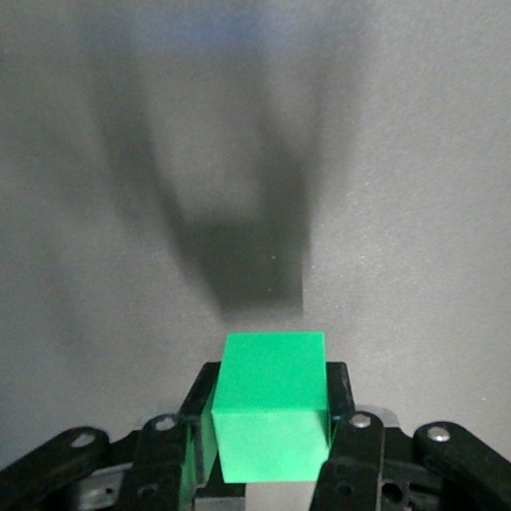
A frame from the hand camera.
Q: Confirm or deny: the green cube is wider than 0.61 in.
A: yes
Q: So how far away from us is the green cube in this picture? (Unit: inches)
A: 5.0 in
